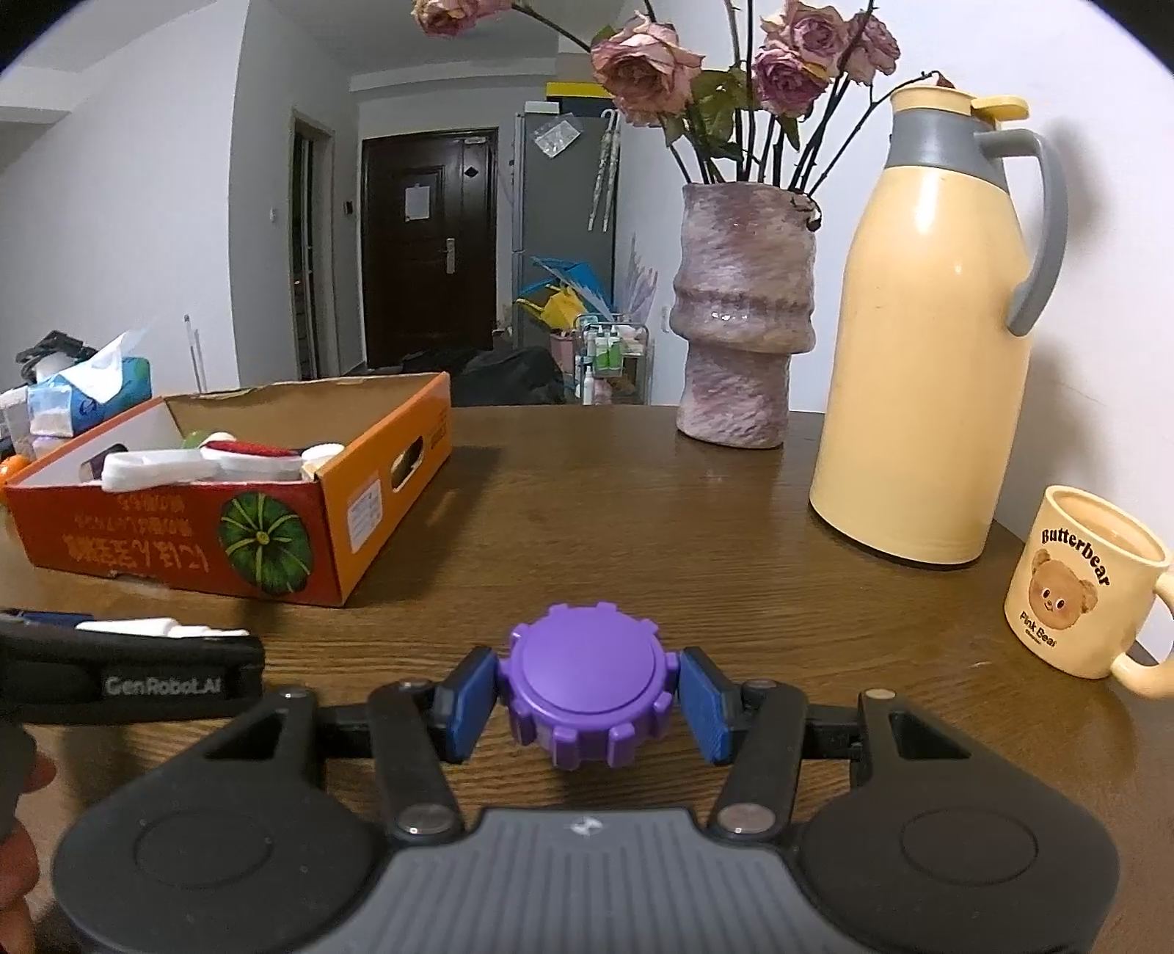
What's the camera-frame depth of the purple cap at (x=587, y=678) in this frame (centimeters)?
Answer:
The purple cap at (x=587, y=678) sits about 13.3 centimeters away.
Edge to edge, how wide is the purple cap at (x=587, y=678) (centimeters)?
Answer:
It's about 4.4 centimeters across.
